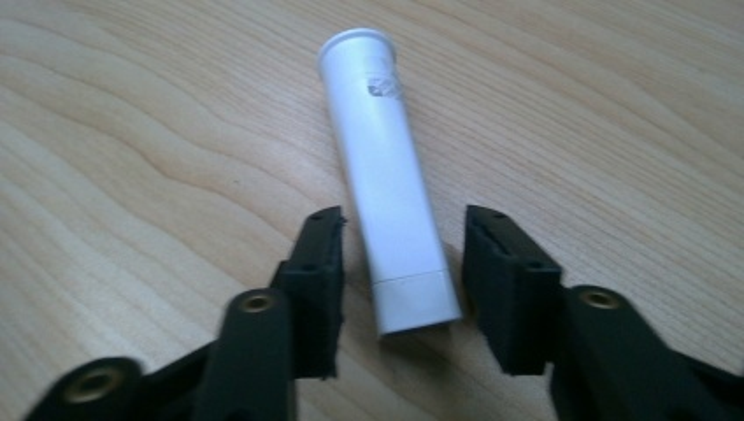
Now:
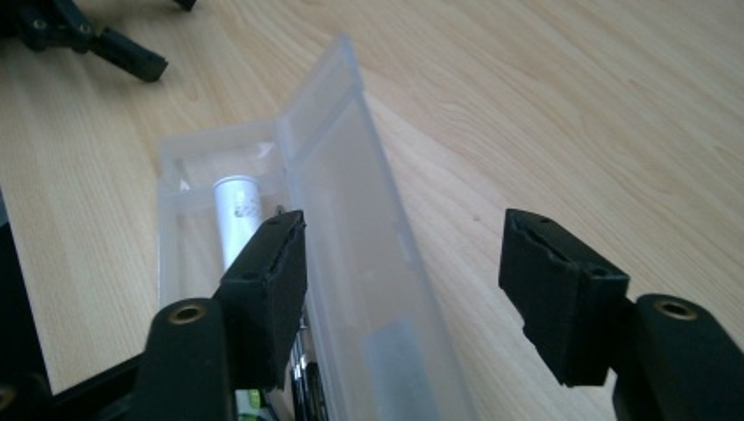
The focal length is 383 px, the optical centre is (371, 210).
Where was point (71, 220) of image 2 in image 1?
out of view
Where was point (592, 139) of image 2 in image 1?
out of view
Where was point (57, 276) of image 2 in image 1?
out of view
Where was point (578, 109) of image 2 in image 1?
out of view
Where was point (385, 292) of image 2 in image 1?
out of view
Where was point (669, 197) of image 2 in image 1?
out of view
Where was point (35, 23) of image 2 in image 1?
moved
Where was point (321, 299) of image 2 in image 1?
out of view
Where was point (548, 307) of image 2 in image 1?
on the gripper
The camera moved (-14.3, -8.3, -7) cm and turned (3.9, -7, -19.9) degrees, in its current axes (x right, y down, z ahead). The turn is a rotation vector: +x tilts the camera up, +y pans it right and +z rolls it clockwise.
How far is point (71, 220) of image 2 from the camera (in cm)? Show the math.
Match in image 1: out of view, so can't triangulate
Estimated depth ≈ 22.1 cm
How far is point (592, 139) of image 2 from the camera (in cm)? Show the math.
Match in image 1: out of view, so can't triangulate
Estimated depth ≈ 26.5 cm
